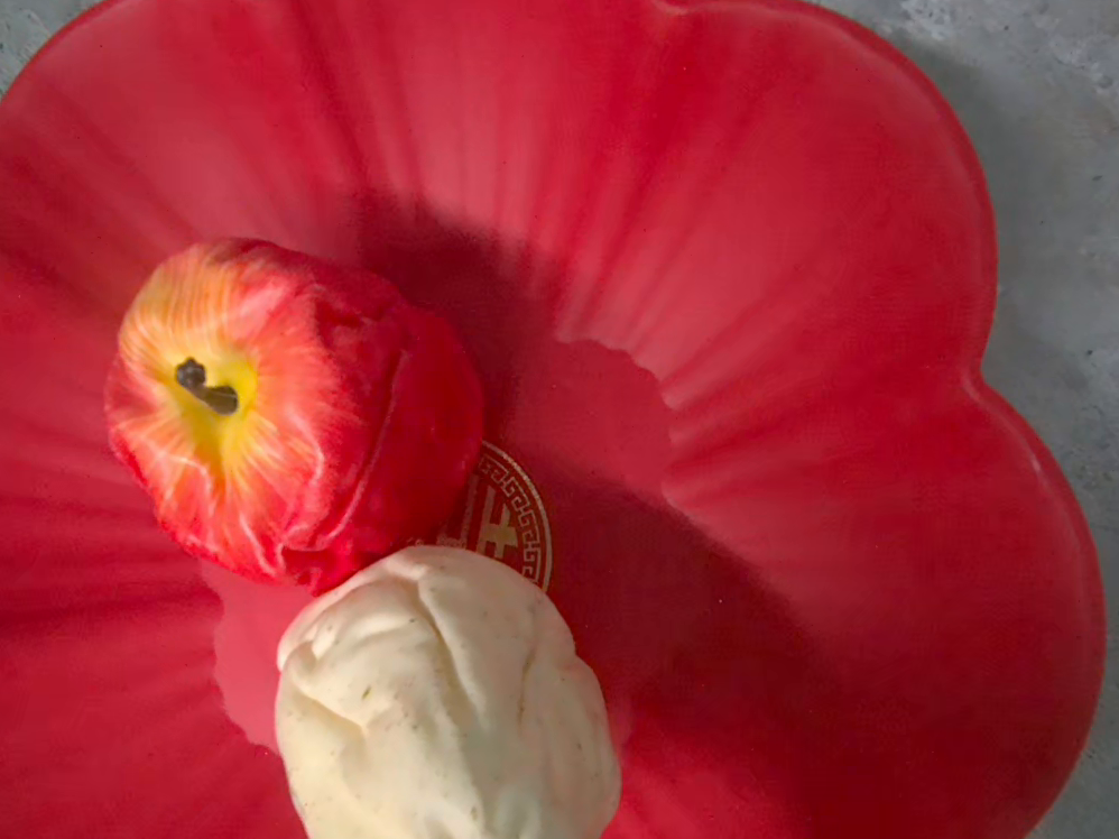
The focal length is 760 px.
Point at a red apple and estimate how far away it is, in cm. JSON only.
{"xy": [289, 389], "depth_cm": 13.3}
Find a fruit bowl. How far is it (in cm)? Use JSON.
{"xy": [677, 193], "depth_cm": 16.4}
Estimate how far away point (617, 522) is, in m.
0.188
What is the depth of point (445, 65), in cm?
16.9
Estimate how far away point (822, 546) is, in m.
0.161
